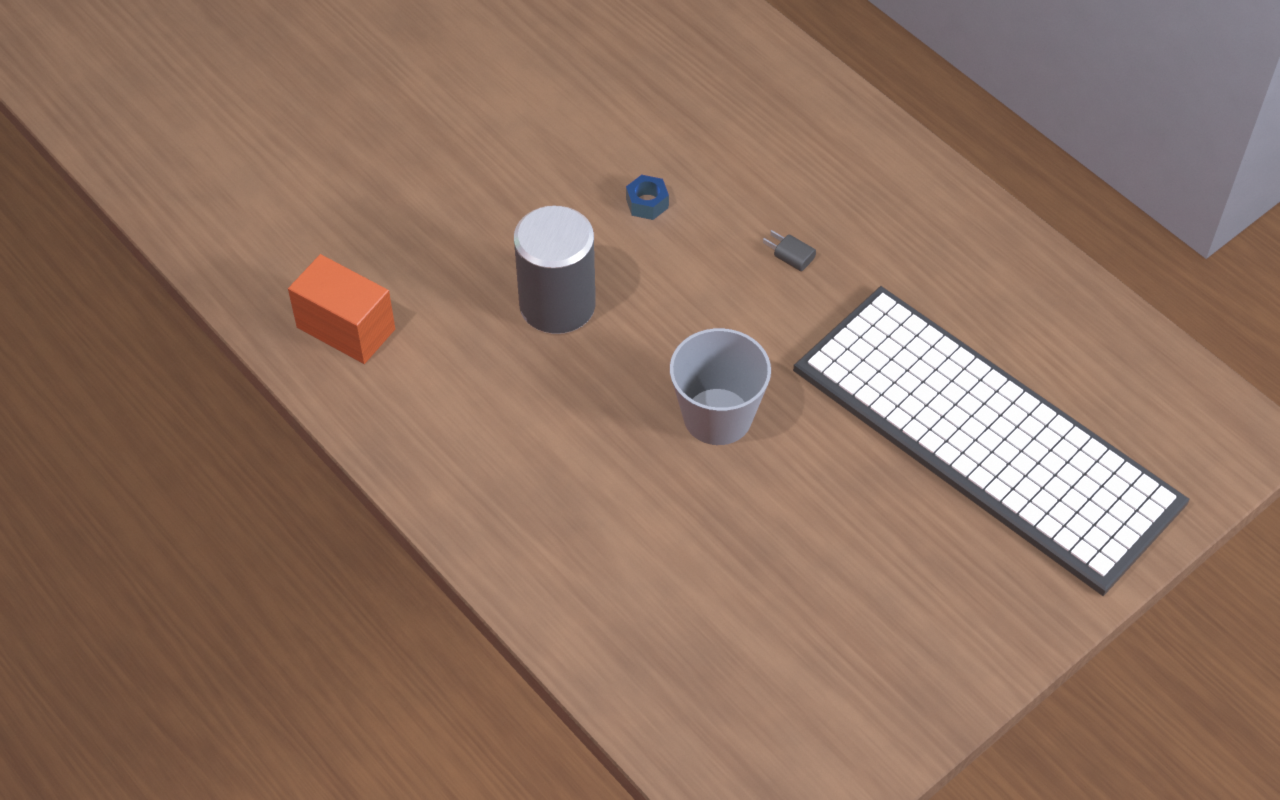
Input: How far does the block @ (342, 308) sit from the nut @ (647, 188) in meters?
Output: 0.35 m
Input: What's the camera depth reading for the keyboard @ (993, 439) in meters?
Output: 1.86 m
Input: how far away is the nut @ (647, 188) from the camera in this shot
(Unit: meters)
Output: 2.04 m
